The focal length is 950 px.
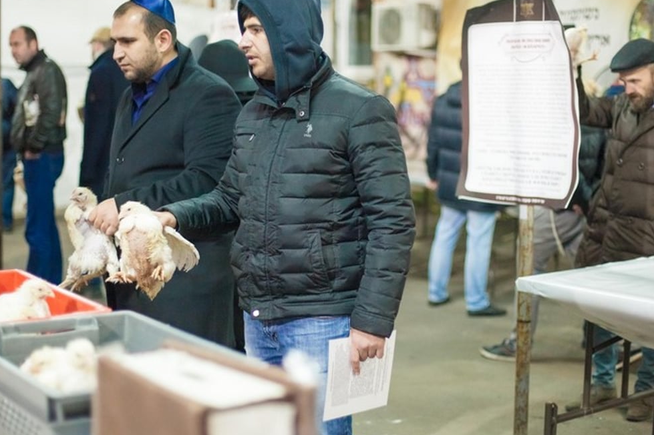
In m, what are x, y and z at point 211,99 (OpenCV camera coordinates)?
(-0.38, -0.39, 3.13)

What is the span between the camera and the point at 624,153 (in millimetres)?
4411

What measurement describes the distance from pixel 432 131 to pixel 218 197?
4039 millimetres

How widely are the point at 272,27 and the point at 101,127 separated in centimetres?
240

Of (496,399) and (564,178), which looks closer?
(564,178)

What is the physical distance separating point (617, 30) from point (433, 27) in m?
2.64

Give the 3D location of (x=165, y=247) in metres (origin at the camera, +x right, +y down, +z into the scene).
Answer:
(-0.41, 0.07, 2.38)

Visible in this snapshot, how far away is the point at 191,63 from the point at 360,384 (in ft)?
4.26

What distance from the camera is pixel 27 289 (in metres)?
2.26

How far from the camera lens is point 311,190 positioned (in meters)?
2.53

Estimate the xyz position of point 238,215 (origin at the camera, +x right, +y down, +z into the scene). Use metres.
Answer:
(-0.27, -0.01, 2.84)

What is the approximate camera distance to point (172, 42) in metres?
3.18

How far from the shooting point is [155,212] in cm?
247

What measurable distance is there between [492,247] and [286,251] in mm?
5180

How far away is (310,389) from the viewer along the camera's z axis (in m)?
1.12

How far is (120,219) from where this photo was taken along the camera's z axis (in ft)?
7.90

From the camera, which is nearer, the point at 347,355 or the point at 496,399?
the point at 347,355

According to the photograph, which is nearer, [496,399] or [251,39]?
[251,39]

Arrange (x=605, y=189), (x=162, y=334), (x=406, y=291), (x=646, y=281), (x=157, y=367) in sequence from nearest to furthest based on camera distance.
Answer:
(x=157, y=367)
(x=162, y=334)
(x=646, y=281)
(x=605, y=189)
(x=406, y=291)

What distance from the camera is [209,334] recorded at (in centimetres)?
321

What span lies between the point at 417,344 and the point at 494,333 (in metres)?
0.59

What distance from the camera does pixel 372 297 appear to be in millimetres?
2467

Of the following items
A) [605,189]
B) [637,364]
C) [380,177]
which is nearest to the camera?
[380,177]
